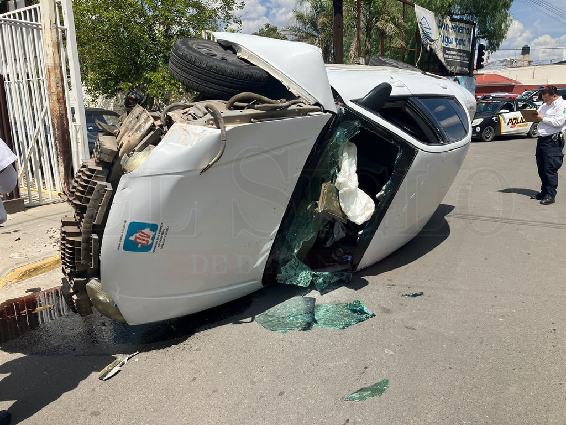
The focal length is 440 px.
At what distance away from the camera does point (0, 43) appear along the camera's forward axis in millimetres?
6535

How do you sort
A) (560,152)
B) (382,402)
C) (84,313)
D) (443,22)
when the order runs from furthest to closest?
(443,22) → (560,152) → (84,313) → (382,402)

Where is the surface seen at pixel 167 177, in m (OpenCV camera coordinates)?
(-0.73, -0.22, 2.80)

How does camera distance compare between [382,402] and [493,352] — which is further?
[493,352]

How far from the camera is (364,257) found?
427 centimetres

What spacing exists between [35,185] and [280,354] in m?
6.75

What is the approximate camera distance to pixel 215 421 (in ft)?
8.18

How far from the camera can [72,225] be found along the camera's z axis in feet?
10.2

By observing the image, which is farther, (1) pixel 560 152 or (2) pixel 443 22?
(2) pixel 443 22

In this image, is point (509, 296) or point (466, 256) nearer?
point (509, 296)

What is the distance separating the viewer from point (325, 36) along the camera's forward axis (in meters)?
25.7

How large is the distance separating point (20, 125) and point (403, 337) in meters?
6.28

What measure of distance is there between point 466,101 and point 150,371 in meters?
4.75

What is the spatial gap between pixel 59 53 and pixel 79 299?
479 centimetres

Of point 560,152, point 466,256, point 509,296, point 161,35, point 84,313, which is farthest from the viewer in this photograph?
point 161,35

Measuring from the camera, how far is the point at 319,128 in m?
3.45

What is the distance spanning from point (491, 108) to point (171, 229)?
53.6 ft

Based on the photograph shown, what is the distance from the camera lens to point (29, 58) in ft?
21.7

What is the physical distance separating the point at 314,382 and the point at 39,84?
6.42 m

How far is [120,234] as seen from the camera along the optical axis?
2.83m

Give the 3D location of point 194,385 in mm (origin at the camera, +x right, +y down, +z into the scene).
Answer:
(-565, 1099, 2824)

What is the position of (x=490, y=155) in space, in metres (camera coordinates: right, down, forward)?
(5.97, -1.63, 12.77)

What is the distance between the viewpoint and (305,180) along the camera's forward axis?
369 cm
